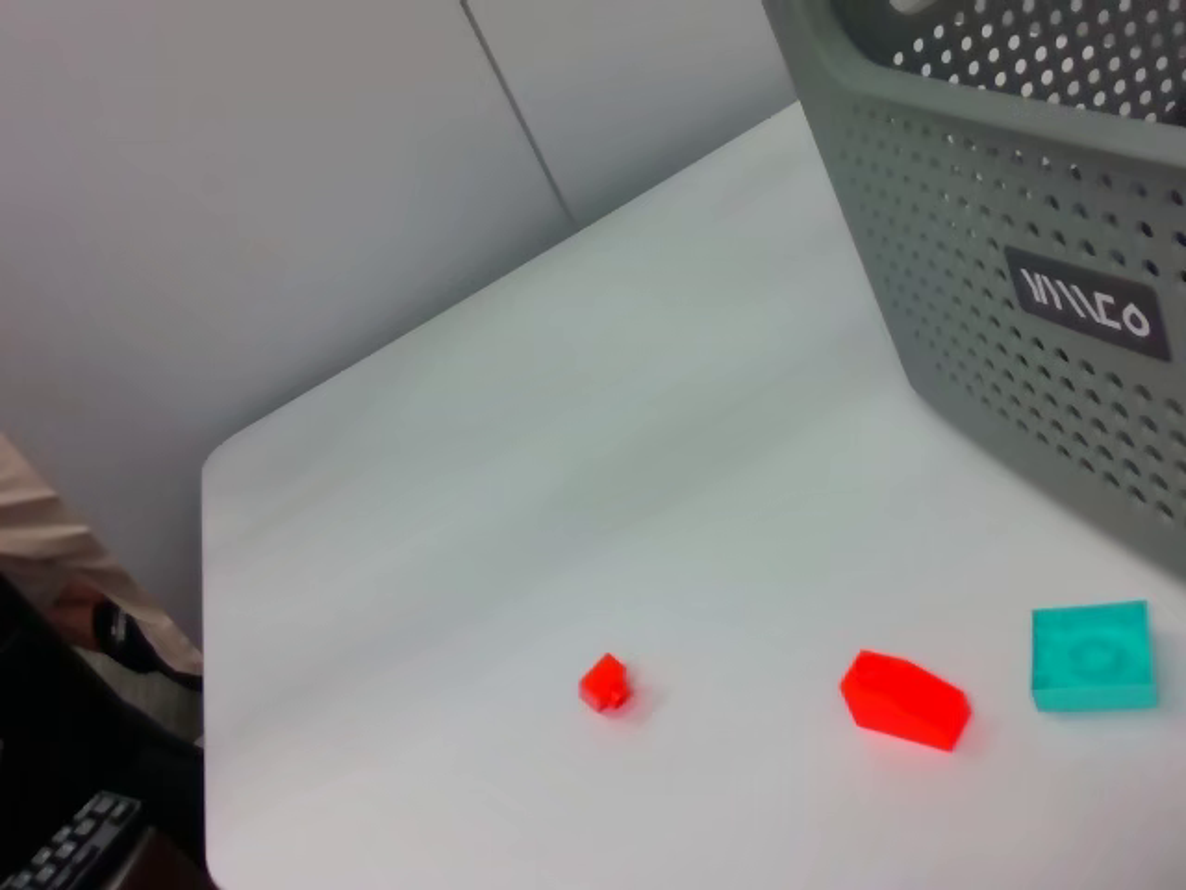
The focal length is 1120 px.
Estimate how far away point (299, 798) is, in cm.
43.2
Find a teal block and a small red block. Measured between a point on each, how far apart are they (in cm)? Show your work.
Teal block: pixel (1088, 657), depth ≈ 31.5 cm
Small red block: pixel (605, 681), depth ≈ 38.9 cm
Offset across the image ≈ 13.6 cm
Depth offset = 38.9 - 31.5 = 7.4 cm
Total distance = √(offset across the image² + depth offset²) = √(13.6² + 7.4²) = 15.5 cm
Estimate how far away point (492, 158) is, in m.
0.761
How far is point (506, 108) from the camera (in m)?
0.751
